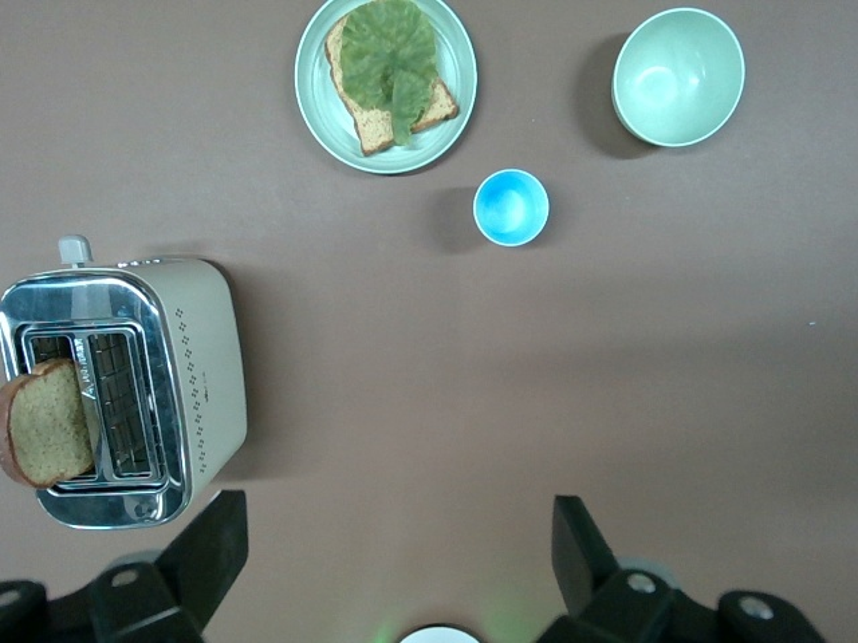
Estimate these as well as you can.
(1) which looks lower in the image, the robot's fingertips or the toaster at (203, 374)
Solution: The robot's fingertips.
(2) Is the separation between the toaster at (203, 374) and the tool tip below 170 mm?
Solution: No.
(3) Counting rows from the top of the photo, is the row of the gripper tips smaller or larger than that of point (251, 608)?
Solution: Smaller.
